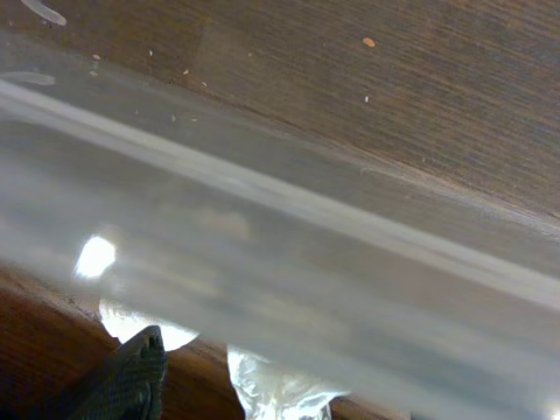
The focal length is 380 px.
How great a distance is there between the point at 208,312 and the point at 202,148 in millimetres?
52

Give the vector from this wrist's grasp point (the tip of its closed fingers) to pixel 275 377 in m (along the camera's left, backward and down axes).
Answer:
(0.002, -0.026, 0.020)

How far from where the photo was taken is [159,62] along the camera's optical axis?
0.115 metres

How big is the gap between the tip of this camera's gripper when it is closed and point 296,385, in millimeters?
35

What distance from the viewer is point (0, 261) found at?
131 millimetres

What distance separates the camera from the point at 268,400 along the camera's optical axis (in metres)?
0.121

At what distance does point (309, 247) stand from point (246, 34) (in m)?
0.066

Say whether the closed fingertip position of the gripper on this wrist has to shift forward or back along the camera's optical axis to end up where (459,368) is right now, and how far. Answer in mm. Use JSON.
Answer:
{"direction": "back", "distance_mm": 27}

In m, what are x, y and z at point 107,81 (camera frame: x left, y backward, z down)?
(0.053, -0.117, -0.040)

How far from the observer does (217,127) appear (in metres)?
0.116

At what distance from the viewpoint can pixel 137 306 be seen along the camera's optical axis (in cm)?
12.5

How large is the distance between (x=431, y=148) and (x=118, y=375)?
9.8 centimetres

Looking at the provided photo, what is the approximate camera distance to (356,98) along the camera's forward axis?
0.111 metres

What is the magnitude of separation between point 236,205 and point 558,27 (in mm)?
104

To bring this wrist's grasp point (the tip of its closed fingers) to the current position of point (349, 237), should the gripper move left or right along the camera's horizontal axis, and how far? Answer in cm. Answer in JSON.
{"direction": "right", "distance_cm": 2.1}

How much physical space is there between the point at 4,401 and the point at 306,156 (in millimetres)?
141

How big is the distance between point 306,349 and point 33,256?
0.097 m

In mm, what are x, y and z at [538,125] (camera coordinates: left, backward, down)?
(-74, -107, -24)

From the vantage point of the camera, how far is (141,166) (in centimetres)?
12.0

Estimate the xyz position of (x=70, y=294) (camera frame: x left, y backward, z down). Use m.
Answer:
(0.071, -0.130, 0.029)

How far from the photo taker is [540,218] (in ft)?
0.362

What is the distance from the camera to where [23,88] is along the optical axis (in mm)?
120
